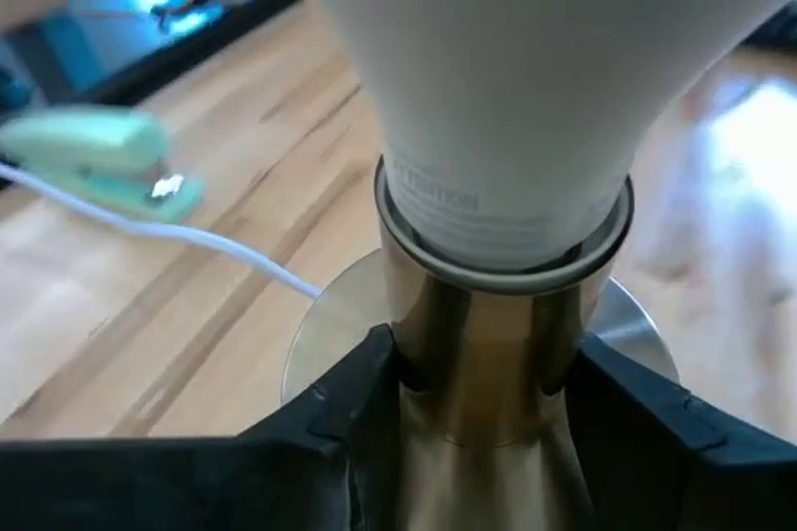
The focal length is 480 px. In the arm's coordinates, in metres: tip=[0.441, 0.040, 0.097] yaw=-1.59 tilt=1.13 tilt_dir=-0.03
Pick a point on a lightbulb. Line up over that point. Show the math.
Lightbulb: at (521, 87)
Spot straight below the gripper: (450, 505)
Gap right in the picture ≈ -0.002 m
Gap up in the picture ≈ -0.019 m, after correcting for the viewing angle (in raw pixels, the point is above the landing spot)
Picture right, in the arm's axes = (cos(yaw), sin(yaw)) = (cos(-1.59), sin(-1.59)) = (-0.019, -1.000)
Picture up, in the arm's axes = (-sin(yaw), cos(yaw)) = (1.000, -0.019)
Move = gap right × picture right + gap up × picture up = -0.002 × (-0.019, -1.000) + (-0.019) × (1.000, -0.019) = (-0.019, 0.002) m
Target = tip + move = (0.441, 0.040) + (-0.019, 0.002) = (0.422, 0.042) m
Distance to move = √((-0.019)² + 0.002²) = 0.019 m
Lined up already (within 0.02 m)? 0.019 < 0.02, so yes
